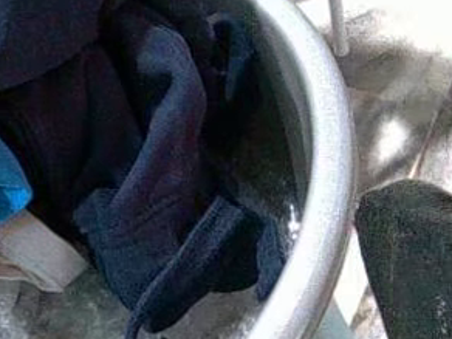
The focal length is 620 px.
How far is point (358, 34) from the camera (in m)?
1.001
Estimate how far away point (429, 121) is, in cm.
88.6
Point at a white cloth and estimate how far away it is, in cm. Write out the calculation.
Pixel: (16, 249)
Edges: (19, 279), (27, 213)
Size in the image = sqrt((27 - 19)^2 + (279 - 213)^2) = 66 px
Actual size ≈ 2.5 cm
Depth = focal length * actual size / size in the image = 620 * 2.5 / 66 = 23.5 cm
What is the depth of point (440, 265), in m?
0.077
